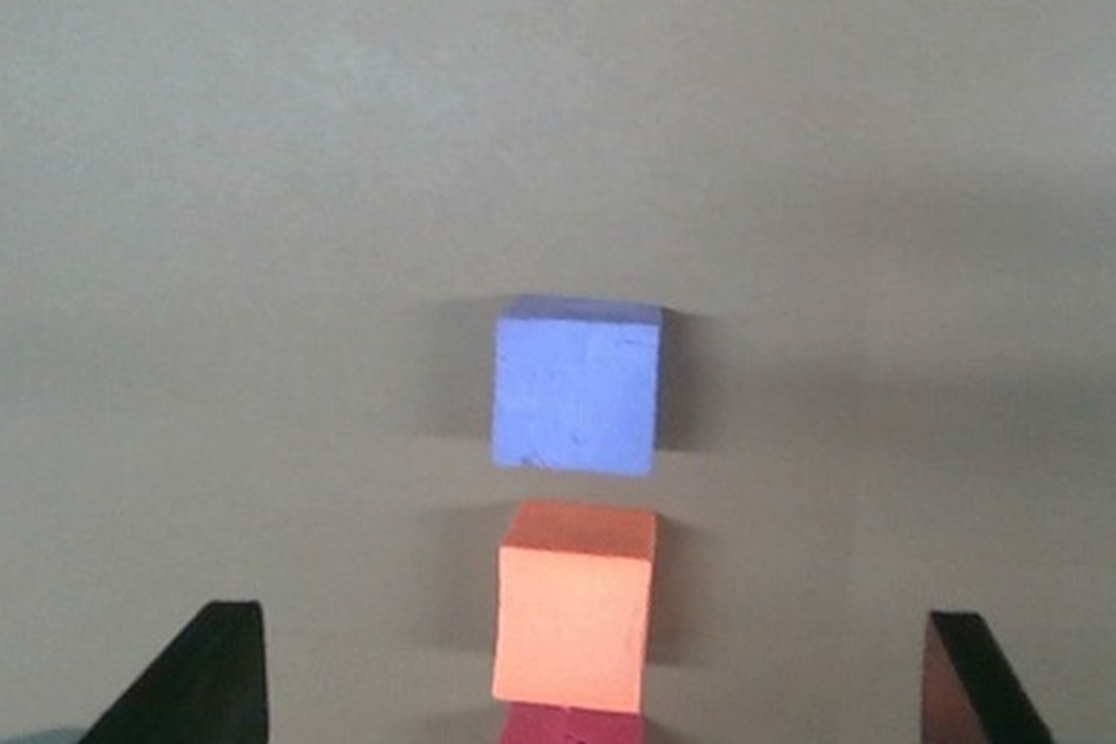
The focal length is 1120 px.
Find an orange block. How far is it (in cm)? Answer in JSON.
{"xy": [578, 609], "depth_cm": 43.8}
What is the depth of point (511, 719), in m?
0.489
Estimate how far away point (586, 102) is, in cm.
47.6
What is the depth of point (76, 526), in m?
0.501
